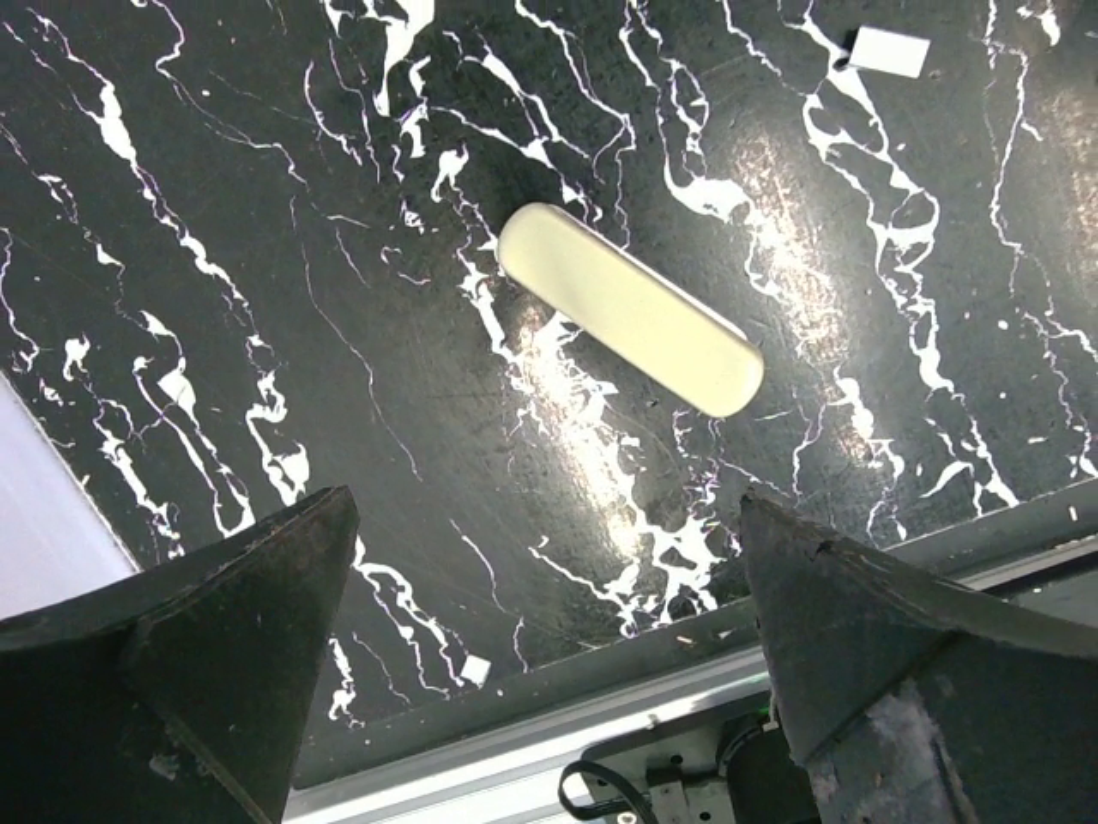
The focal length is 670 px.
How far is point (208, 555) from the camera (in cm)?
10.1
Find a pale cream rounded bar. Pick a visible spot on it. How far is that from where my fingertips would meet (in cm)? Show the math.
Where the fingertips would meet: pixel (542, 505), depth ~ 14.9 cm
Pale cream rounded bar: pixel (620, 301), depth ~ 22.9 cm
Forward = object depth - fingertip depth = 22.9 - 14.9 = 8.0 cm
Right of the fingertips ~ 2.5 cm
Down from the fingertips ~ -5.9 cm
Distance = sqrt(forward**2 + right**2 + down**2) = sqrt(8.0**2 + 2.5**2 + (-5.9)**2) = 10.2 cm
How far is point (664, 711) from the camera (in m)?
0.340
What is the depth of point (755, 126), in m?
0.251
